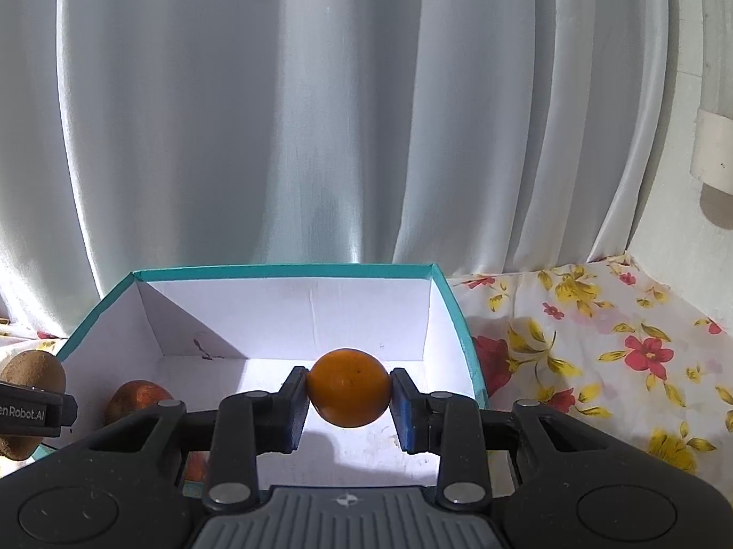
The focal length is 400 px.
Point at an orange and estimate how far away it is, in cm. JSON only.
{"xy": [348, 387], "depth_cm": 12.6}
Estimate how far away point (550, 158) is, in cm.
40.8
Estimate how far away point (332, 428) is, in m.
0.317
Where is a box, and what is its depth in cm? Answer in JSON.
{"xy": [207, 332], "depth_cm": 38.0}
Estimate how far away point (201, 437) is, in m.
0.083
